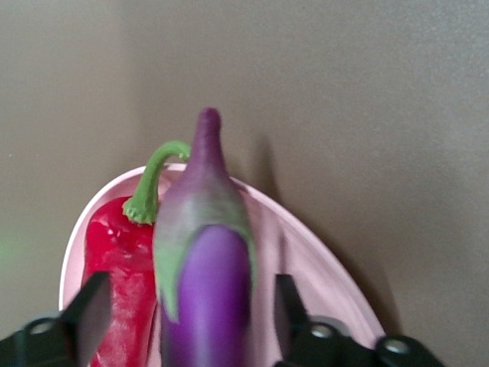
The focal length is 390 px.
Q: Estimate how far the pink plate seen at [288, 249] sits to the left or right of the gripper tips. [centimeters] Return JSON. Positive means right.
A: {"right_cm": 4.1}
Q: Estimate how far the red chili pepper sits to the left or right of the gripper tips. [centimeters] Return JSON. Positive means right.
A: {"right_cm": -3.5}
Q: Estimate how far the purple eggplant sits to the left or right of the gripper tips. [centimeters] Return JSON. Count right as positive.
A: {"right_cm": 0.7}
Q: What's the camera depth reading for the purple eggplant in centimeters? Return JSON.
A: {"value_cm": 12.4}
Q: How far must the end effector move forward until its tips are level with the red chili pepper in centimeters? Return JSON.
A: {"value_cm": 1.6}
Q: If I want the jaws centered on the pink plate vertically in the wrist view, how far up or down do I go in centimeters? Return JSON. Count up as positive.
A: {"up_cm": 2.5}
